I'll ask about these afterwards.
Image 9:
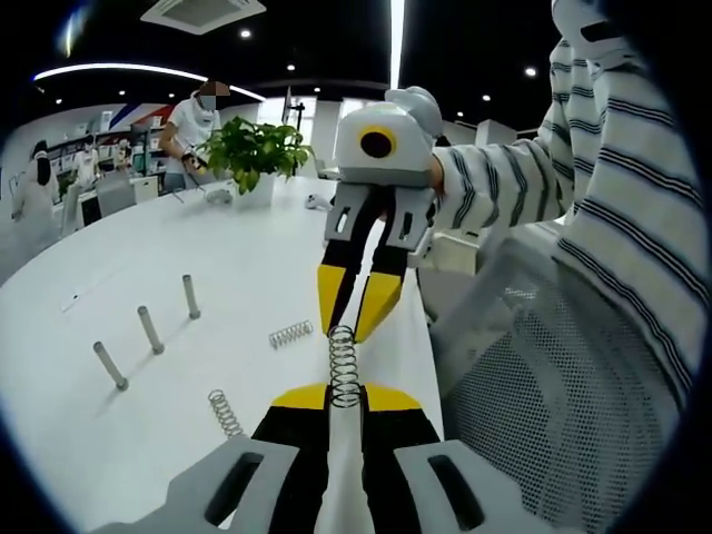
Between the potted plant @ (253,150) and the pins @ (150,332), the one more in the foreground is the pins.
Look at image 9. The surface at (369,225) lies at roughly 20 cm from the camera.
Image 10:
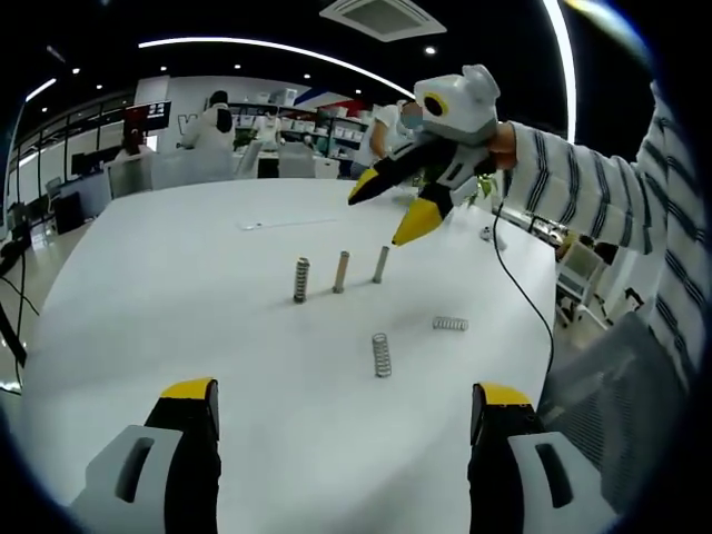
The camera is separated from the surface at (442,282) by 42 cm.
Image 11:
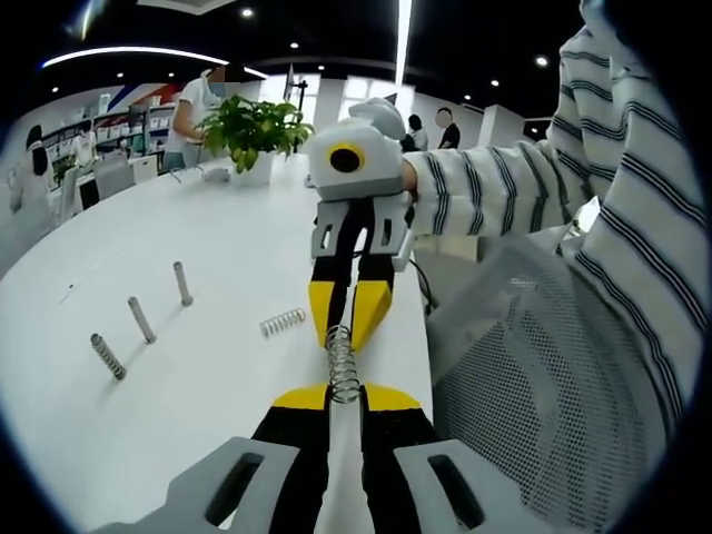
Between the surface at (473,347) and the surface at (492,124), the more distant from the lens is the surface at (492,124).
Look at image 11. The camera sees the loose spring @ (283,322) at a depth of 26 cm.
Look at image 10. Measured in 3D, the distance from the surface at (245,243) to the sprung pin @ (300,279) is 20 cm.
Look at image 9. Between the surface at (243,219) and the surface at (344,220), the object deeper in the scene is the surface at (243,219).
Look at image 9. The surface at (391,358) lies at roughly 26 cm from the camera.
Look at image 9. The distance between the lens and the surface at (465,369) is 24 cm.
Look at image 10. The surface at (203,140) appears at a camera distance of 172 cm.
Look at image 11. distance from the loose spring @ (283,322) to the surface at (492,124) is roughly 528 cm
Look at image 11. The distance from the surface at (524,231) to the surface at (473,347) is 17 cm.
